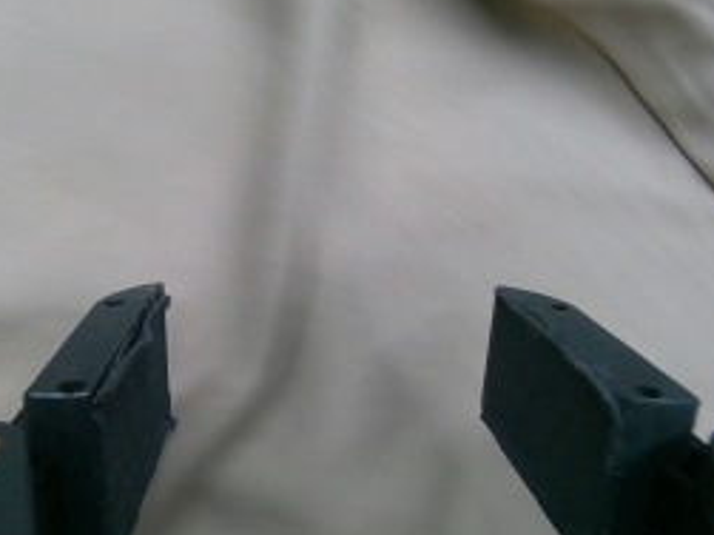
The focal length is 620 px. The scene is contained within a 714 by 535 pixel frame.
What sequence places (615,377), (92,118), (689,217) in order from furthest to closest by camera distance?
(689,217)
(92,118)
(615,377)

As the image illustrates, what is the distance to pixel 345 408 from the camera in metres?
0.152

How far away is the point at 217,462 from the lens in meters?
0.141

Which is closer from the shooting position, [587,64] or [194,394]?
[194,394]

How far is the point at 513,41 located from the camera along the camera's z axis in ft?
0.686

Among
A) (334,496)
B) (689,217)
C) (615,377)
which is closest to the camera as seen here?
(615,377)

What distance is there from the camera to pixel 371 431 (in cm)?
15.2

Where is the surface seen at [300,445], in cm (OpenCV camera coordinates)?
(-1.4, 4.3, 14.7)

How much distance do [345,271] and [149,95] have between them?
0.246ft

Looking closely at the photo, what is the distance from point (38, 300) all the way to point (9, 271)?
0.010 meters

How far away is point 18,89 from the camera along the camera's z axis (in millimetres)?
163

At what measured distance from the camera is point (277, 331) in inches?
6.15

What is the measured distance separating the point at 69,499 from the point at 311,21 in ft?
0.508

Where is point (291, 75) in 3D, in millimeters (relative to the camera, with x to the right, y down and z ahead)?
(-19, -56, 181)

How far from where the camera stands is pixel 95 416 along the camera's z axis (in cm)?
6.7

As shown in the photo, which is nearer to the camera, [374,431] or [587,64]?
[374,431]

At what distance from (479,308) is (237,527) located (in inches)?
3.30

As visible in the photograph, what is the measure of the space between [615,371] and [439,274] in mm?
90

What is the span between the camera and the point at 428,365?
0.159 metres

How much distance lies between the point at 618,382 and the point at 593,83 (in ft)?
0.519

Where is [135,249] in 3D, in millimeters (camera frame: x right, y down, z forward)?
(-58, -5, 154)

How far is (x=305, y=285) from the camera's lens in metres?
0.161

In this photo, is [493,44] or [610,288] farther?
[493,44]
